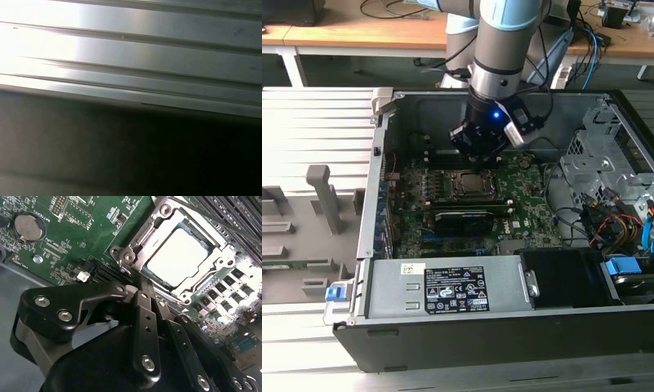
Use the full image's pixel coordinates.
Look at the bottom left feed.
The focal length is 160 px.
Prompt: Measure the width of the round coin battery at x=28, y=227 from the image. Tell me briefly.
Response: Approximately 2.4 centimeters.

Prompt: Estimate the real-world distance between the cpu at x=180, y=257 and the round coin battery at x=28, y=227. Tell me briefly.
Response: Somewhere around 12.7 centimeters.

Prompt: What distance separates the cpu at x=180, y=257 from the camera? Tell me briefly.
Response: It's roughly 14.3 centimeters from the lens.

